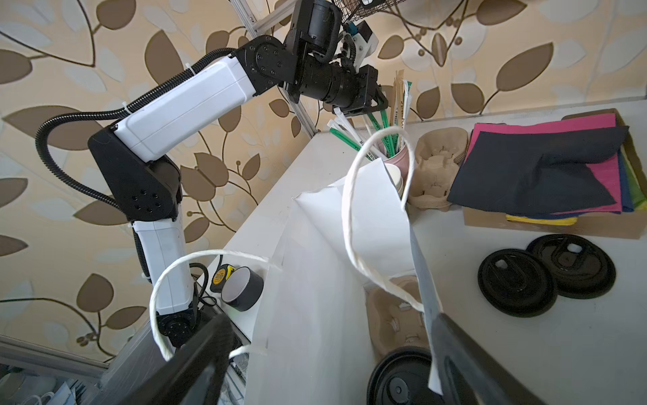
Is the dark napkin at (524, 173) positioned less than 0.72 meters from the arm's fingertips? yes
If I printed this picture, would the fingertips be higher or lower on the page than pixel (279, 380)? higher
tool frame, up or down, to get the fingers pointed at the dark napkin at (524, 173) down
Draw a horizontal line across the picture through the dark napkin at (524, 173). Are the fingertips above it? no
